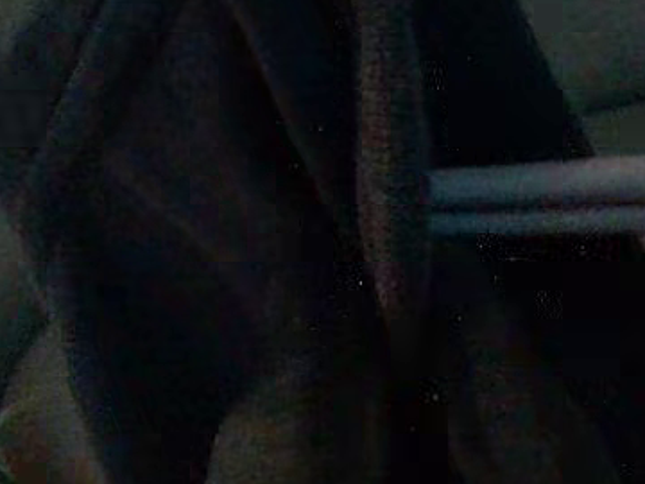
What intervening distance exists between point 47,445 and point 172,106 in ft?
2.520

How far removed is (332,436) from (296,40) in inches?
1.83

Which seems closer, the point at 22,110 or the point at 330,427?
the point at 330,427

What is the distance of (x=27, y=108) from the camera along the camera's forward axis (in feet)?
0.344

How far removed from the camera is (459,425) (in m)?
0.063

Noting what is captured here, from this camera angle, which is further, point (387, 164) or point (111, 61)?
point (111, 61)

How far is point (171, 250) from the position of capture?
103 millimetres

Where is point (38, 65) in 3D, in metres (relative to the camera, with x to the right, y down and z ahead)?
(-0.040, -0.025, 0.103)

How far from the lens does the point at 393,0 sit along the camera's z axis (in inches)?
2.90

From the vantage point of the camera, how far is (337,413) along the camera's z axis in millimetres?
63

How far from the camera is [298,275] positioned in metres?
0.088

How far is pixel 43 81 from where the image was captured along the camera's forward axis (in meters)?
0.103

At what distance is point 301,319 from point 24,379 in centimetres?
81.4

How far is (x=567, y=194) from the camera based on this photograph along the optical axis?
78 millimetres

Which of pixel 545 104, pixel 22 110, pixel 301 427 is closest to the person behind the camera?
pixel 301 427

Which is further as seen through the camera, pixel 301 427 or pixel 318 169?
pixel 318 169

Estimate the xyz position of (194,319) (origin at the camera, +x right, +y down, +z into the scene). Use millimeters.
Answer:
(-18, 11, 103)

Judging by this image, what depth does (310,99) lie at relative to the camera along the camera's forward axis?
0.086 m

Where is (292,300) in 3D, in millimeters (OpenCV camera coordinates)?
(-3, 7, 87)

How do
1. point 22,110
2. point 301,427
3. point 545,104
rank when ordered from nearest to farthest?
point 301,427 < point 545,104 < point 22,110

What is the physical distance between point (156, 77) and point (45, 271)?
0.112ft

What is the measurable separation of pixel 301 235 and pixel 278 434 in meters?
0.032
